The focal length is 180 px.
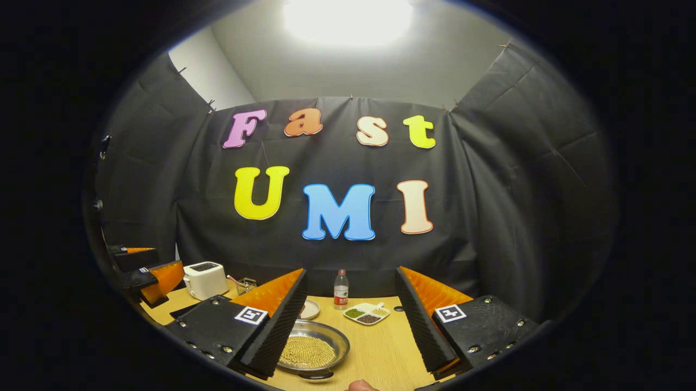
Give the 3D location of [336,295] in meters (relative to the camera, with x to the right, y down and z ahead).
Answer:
(-0.053, 0.448, 0.620)

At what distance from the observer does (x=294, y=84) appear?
2025 millimetres

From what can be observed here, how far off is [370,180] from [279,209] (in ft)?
1.62

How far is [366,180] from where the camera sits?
860 millimetres

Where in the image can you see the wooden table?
[380, 353]

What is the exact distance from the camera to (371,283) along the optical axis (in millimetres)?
744

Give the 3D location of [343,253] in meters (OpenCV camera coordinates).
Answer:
(-0.027, 0.288, 0.789)

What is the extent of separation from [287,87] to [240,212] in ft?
8.09

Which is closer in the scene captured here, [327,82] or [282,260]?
[282,260]

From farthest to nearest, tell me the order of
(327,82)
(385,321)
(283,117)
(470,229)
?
(327,82) > (283,117) > (470,229) > (385,321)

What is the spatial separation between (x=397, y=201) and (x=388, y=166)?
20.8cm

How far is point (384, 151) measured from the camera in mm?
891

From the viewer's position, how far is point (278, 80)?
1.89 m

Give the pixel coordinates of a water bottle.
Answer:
(341,289)

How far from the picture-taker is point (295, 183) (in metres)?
0.88

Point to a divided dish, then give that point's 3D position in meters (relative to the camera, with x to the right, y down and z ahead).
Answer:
[368, 313], at (0.077, 0.517, 0.554)

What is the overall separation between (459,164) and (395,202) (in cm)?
44.3

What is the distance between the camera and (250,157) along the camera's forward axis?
908 millimetres

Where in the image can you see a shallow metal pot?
(318, 347)

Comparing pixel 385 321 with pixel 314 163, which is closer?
pixel 385 321

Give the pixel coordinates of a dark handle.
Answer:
[314,377]

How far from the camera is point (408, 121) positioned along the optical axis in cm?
92.8
